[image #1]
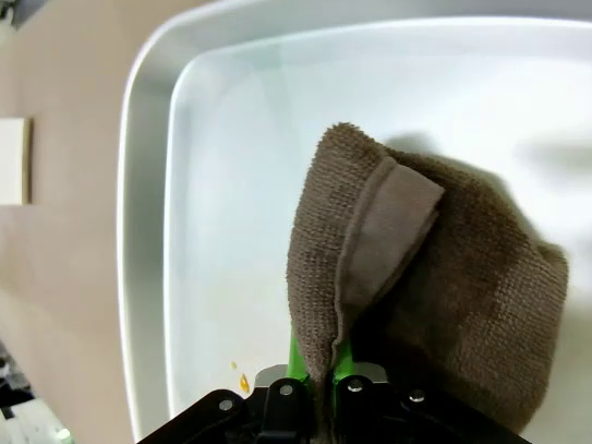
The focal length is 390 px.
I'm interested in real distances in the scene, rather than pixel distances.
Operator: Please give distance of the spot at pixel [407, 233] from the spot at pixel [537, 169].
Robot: 56 millimeters.
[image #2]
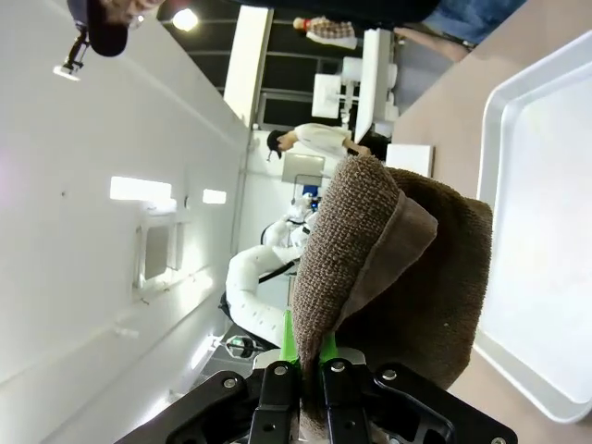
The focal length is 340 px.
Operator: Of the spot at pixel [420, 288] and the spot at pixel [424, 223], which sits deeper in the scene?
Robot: The spot at pixel [420, 288].
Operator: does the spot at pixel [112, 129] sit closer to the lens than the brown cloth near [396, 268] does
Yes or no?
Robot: No.
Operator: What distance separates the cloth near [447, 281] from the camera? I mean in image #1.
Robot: 124 millimeters.
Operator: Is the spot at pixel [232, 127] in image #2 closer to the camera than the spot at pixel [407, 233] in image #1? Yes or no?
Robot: No.
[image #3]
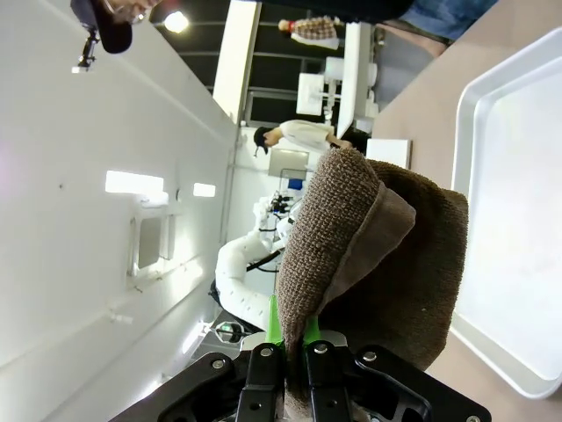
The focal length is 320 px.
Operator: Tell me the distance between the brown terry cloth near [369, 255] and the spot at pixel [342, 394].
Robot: 55 millimeters.
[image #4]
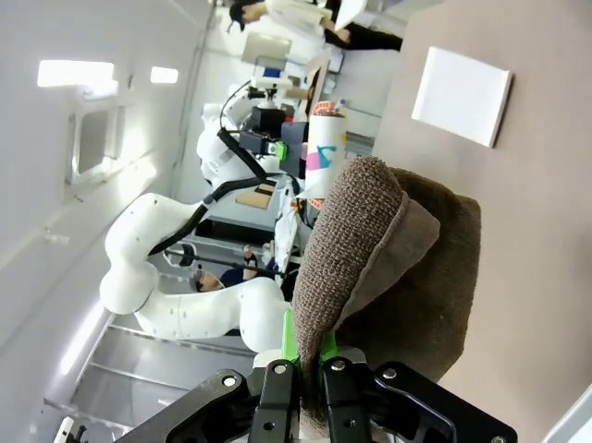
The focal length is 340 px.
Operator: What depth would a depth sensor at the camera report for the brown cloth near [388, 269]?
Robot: 119 millimeters.
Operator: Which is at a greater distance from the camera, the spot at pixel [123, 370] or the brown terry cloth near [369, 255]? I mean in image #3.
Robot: The spot at pixel [123, 370].
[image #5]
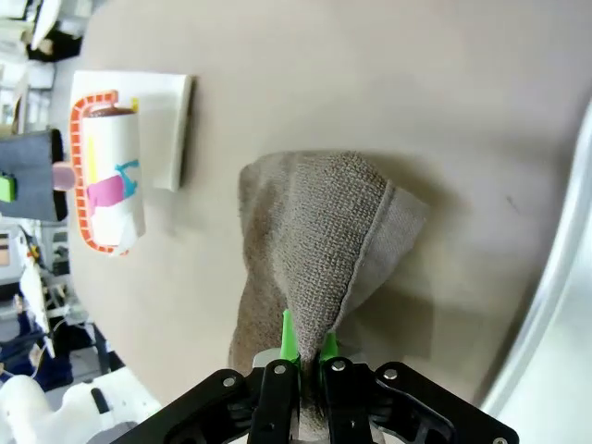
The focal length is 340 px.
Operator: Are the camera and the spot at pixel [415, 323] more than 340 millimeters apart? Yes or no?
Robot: No.
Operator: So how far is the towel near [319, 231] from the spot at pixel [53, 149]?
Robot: 249 millimeters.
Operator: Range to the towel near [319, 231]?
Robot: 137 millimeters.
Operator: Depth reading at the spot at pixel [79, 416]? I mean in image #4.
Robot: 2222 millimeters.
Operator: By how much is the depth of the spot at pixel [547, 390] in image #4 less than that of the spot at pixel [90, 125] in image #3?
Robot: 1733 millimeters.
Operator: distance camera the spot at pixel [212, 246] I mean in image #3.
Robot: 5081 millimeters.
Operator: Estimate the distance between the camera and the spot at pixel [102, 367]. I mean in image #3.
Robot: 2191 millimeters.
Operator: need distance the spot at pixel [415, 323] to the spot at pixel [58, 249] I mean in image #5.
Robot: 2006 millimeters.
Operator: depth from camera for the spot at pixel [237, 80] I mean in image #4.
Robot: 4737 millimeters.
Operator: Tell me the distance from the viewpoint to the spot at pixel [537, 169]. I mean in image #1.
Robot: 120 millimeters.
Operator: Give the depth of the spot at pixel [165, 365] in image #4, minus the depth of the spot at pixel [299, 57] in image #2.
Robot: -2212 millimeters.
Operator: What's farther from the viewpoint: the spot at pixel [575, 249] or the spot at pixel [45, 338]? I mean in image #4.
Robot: The spot at pixel [45, 338].
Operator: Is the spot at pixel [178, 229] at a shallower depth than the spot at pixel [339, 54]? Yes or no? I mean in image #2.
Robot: Yes.
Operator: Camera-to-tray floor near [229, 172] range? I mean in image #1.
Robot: 205 millimeters.
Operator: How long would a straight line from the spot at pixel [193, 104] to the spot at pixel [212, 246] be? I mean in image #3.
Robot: 2293 millimeters.
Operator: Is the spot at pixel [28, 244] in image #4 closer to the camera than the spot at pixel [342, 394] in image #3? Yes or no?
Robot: No.
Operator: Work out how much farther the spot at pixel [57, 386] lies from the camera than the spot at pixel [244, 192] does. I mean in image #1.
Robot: 240 millimeters.
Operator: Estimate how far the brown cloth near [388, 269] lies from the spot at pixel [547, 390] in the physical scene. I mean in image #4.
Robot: 262 millimeters.
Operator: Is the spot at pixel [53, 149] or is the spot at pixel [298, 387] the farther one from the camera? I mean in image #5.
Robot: The spot at pixel [53, 149].
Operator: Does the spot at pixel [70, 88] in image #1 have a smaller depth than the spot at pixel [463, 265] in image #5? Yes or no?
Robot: No.
